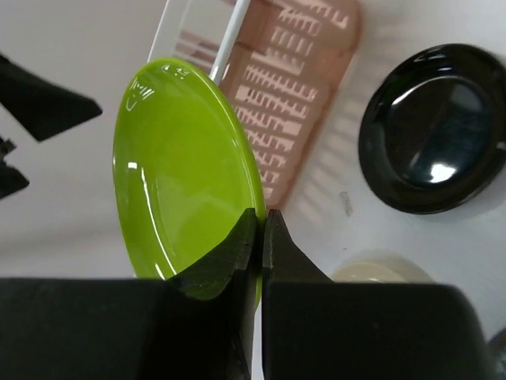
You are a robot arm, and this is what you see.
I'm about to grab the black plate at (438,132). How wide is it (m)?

~0.144 metres

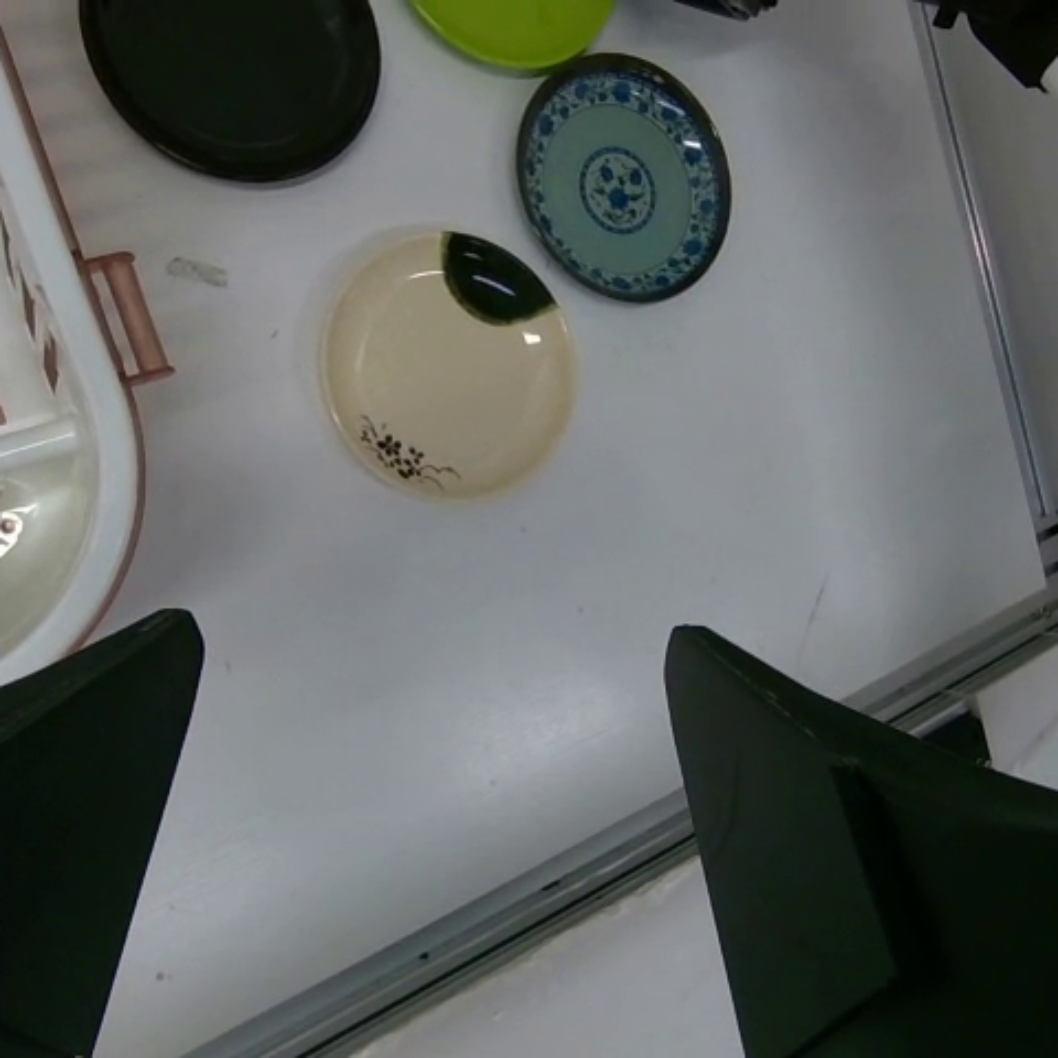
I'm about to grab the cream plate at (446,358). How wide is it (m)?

~0.151 metres

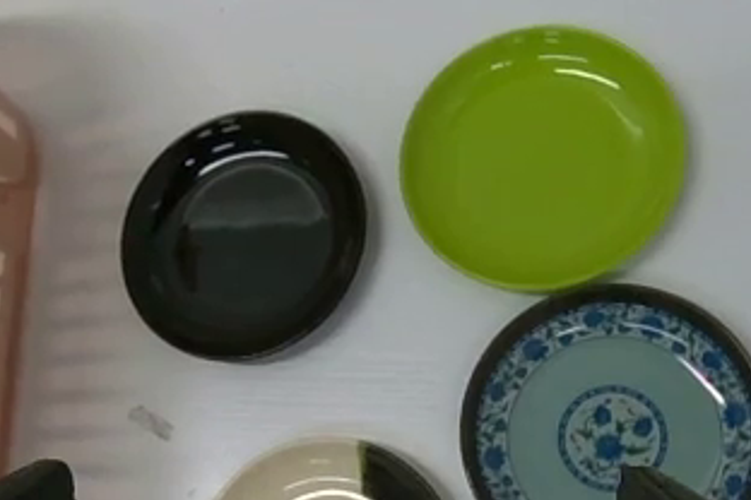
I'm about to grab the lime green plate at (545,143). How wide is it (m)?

~0.150 metres

